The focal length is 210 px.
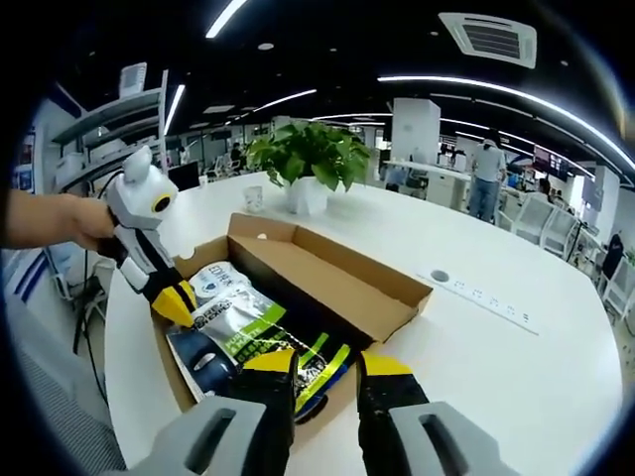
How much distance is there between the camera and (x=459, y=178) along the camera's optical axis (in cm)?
231.4

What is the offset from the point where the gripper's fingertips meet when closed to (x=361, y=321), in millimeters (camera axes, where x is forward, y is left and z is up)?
(54, -21, -5)

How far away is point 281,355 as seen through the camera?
9.6 cm

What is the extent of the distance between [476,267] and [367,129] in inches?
239.57

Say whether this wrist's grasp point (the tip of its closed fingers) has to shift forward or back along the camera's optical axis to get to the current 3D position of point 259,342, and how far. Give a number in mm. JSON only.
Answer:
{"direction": "forward", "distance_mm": 44}

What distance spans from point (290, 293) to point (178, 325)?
0.136 m

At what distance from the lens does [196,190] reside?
3.754 ft

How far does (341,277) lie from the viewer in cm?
31.7

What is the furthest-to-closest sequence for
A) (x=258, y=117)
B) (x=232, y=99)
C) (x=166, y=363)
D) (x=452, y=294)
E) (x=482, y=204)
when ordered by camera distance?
(x=258, y=117) > (x=232, y=99) > (x=482, y=204) > (x=452, y=294) > (x=166, y=363)

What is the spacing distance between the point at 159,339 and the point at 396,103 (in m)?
5.790

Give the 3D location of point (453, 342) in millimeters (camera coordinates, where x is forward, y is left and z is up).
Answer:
(239, -181, -124)

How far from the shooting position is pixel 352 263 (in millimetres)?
350

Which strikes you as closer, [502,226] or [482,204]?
[502,226]

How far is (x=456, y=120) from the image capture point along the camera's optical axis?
4166 mm

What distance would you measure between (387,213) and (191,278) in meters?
0.622

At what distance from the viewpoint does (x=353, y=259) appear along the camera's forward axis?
349 millimetres

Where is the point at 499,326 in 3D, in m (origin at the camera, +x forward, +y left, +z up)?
(0.248, -0.291, -0.121)

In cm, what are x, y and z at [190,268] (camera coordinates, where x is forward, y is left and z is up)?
(28.4, 21.6, -2.1)

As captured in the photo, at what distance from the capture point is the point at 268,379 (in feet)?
0.253

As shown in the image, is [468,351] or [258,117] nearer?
[468,351]

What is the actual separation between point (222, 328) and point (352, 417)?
6.25 inches

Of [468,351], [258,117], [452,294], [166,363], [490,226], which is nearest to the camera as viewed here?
[166,363]

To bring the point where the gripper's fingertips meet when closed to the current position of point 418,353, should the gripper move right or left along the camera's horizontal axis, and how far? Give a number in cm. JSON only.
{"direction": "right", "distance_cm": 10.7}

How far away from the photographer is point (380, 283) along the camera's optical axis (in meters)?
0.316

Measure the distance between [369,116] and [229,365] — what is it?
6.442 m

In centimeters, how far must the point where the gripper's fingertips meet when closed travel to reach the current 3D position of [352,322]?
4.6

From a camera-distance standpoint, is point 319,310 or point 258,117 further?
point 258,117
